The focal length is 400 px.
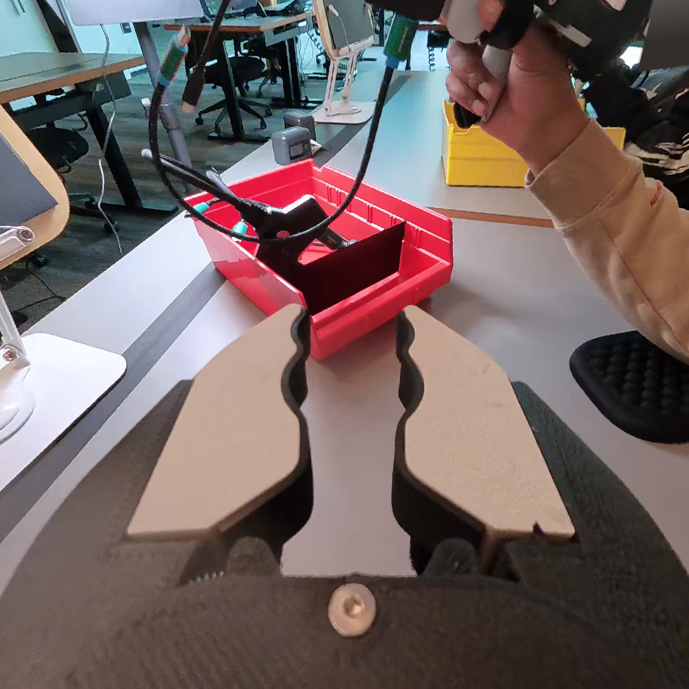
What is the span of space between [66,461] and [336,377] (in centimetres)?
26.2

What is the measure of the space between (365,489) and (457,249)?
1.320 ft

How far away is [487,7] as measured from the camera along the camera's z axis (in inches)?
10.24

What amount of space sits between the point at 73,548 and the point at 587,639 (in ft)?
0.23

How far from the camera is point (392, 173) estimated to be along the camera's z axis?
79.5 centimetres

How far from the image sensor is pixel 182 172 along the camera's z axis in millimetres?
382

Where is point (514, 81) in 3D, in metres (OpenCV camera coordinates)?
(0.138, -0.212, 0.312)

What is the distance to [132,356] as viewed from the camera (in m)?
0.47

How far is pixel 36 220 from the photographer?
369 mm

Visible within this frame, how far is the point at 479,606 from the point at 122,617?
0.05m

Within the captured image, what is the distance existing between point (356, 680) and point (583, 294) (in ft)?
1.84

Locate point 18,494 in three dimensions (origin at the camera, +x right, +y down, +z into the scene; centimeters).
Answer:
(-27.7, 12.8, 35.0)

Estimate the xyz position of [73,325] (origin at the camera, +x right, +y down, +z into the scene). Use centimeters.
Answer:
(-34.0, -2.5, 51.1)

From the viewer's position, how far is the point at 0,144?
351 millimetres

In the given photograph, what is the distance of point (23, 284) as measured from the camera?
6.072 ft

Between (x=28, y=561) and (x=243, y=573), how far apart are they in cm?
3.2

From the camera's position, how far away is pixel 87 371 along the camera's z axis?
447 mm

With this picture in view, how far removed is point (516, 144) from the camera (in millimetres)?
356
